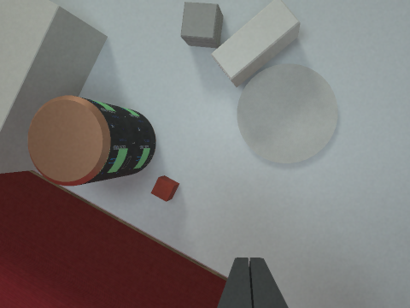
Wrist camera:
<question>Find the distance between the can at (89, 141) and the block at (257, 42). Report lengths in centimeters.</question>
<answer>Estimated: 17.1 cm.</answer>
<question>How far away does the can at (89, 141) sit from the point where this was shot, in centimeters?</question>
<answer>Estimated at 27.2 cm.</answer>
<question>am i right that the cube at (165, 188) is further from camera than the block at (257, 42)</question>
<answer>yes</answer>
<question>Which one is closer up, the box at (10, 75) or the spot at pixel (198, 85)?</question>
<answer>The box at (10, 75).</answer>
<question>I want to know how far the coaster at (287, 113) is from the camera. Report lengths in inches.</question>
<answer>13.4 in, roughly.</answer>
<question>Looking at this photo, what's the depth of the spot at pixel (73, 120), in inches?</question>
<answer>Maybe 10.8 in.</answer>
